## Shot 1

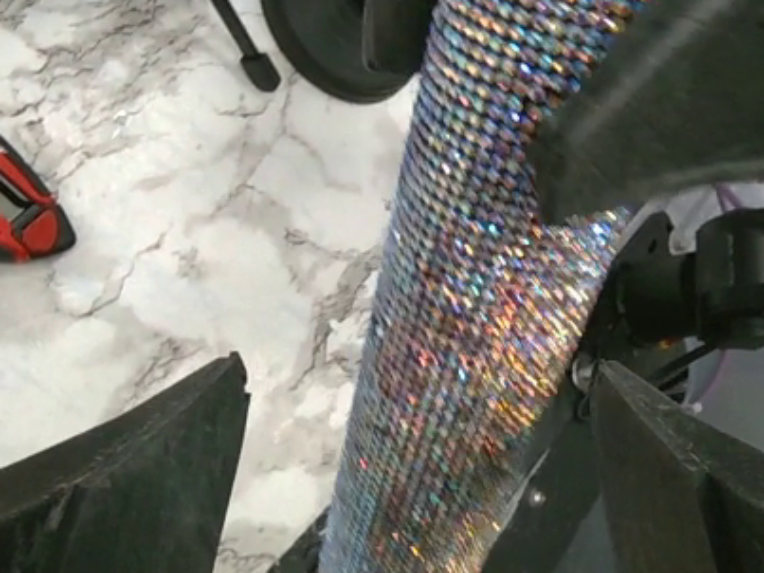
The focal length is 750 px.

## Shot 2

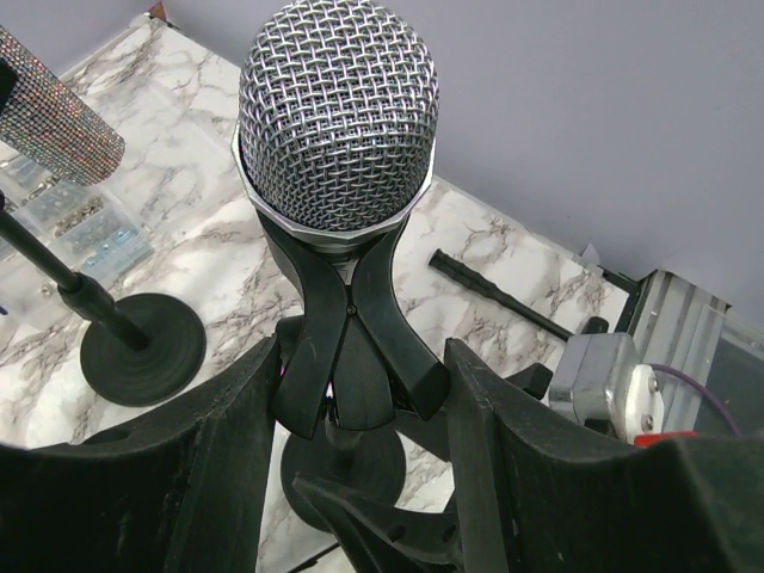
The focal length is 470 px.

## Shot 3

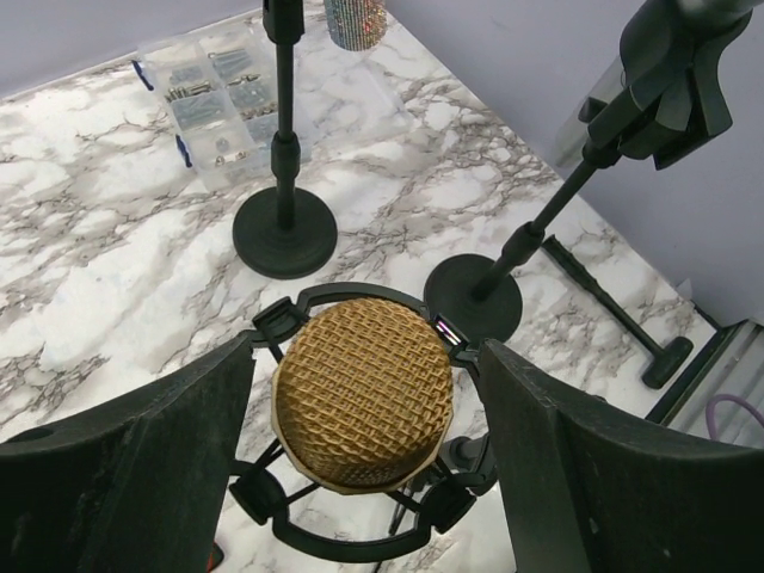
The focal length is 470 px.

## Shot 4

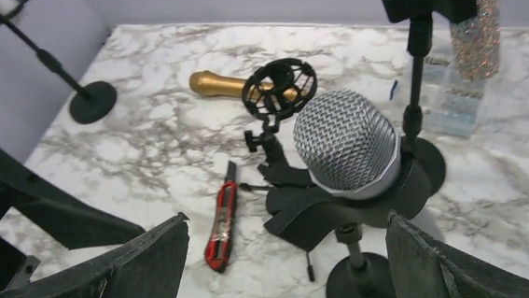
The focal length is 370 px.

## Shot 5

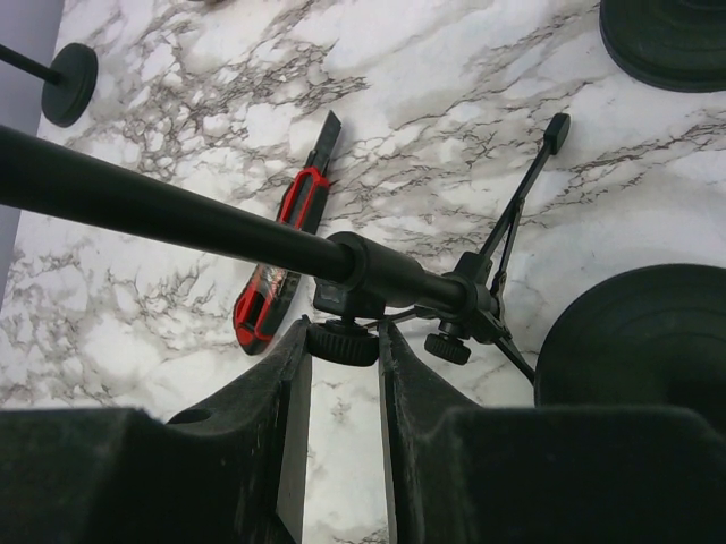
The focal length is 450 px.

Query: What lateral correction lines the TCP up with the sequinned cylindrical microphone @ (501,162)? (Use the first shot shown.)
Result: Right: 1.4 centimeters
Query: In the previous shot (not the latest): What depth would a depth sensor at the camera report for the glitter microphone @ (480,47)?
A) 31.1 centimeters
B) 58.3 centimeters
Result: A
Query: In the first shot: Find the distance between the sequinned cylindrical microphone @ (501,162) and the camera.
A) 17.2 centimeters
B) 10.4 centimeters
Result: B
